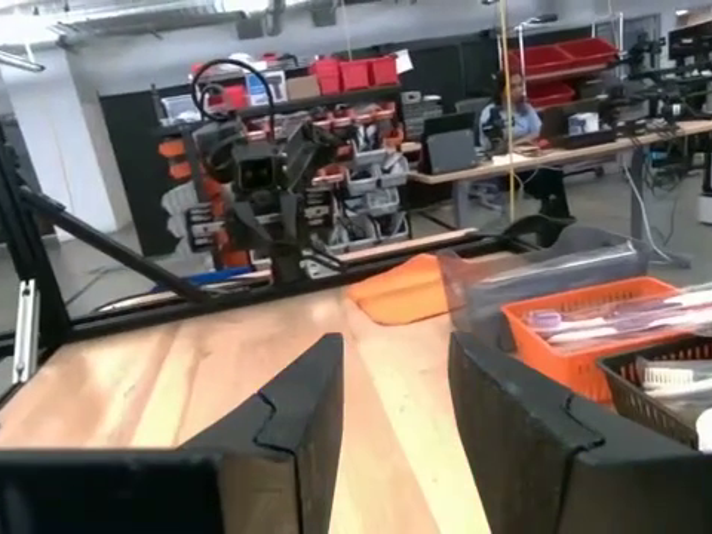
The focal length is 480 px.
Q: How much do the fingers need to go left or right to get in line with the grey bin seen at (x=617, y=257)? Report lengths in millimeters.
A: Right: 257 millimetres
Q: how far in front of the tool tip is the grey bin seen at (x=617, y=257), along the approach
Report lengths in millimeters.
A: 353 millimetres
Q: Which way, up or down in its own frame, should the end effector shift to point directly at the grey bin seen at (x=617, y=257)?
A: Down
